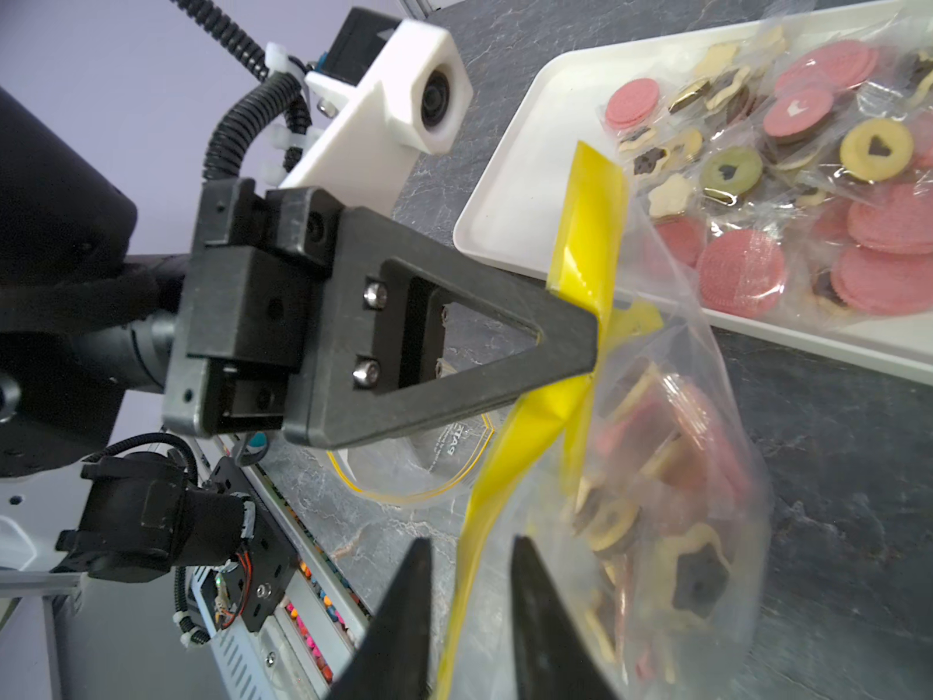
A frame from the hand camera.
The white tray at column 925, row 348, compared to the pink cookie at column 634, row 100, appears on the right side in the image.
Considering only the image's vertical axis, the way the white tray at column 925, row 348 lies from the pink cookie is down.
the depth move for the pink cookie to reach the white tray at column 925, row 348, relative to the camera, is closer
